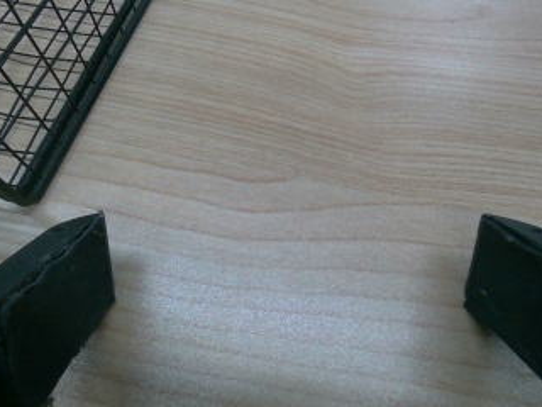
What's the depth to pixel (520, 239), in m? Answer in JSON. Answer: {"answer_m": 0.072}
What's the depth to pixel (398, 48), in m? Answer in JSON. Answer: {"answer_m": 0.139}
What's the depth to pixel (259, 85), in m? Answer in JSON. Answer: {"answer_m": 0.129}
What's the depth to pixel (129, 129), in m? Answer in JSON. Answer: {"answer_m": 0.118}
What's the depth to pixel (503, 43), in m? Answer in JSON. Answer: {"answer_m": 0.143}
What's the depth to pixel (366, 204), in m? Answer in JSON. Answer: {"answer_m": 0.109}
